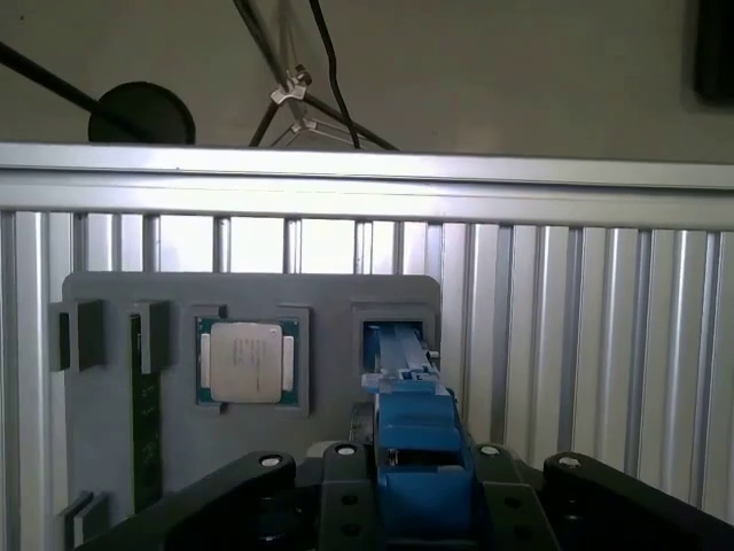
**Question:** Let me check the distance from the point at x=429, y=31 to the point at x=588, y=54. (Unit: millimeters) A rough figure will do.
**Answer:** 388 mm

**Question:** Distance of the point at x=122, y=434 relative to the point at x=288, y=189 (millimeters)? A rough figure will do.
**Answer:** 161 mm

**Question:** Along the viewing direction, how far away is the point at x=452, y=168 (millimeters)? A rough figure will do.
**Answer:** 256 mm

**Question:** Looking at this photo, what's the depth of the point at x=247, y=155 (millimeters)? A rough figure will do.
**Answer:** 250 mm

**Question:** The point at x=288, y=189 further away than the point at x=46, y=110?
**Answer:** Nope

